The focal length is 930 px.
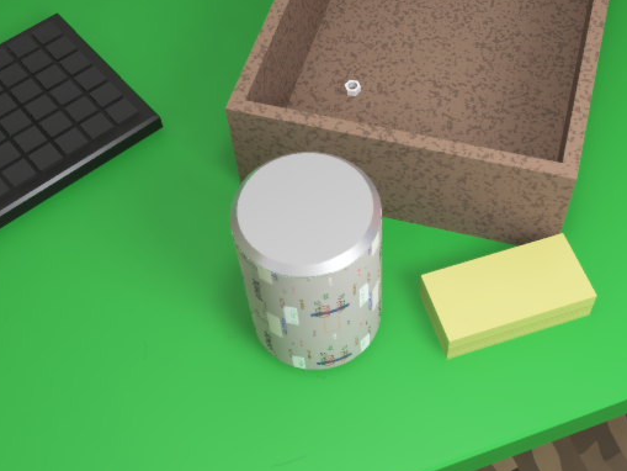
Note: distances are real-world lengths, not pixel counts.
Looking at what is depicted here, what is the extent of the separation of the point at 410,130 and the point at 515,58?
3.83 inches

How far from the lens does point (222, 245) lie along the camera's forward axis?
0.570 m

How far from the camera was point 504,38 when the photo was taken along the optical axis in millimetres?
648

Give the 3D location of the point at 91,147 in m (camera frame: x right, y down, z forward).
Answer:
(-0.142, -0.056, 0.601)

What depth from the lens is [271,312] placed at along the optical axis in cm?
47.3

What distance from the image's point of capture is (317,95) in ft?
2.063

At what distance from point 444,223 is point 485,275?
0.053m

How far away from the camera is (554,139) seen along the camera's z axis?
59.7 cm

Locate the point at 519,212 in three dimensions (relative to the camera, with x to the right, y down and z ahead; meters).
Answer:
(0.119, -0.013, 0.530)

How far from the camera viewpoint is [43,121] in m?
0.611

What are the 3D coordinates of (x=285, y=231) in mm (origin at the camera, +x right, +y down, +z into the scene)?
(-13, -2, 441)

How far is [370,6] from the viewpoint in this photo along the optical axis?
0.673 metres

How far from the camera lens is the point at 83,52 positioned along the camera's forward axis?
0.647m

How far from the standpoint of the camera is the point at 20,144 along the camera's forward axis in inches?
23.66
